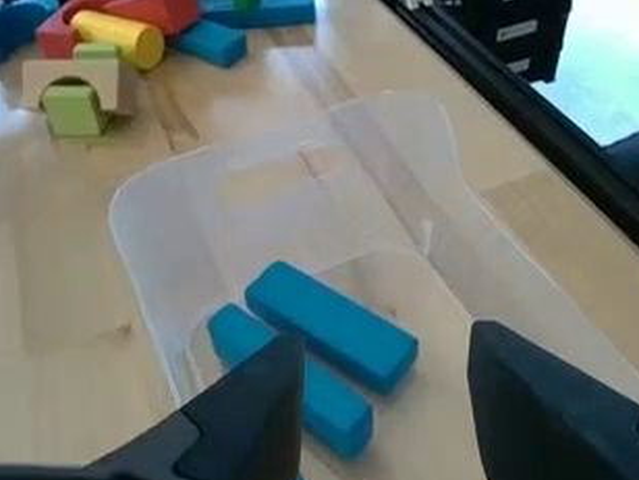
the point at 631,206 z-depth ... 33 cm
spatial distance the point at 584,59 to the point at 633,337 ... 163 cm
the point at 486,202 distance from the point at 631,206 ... 7 cm
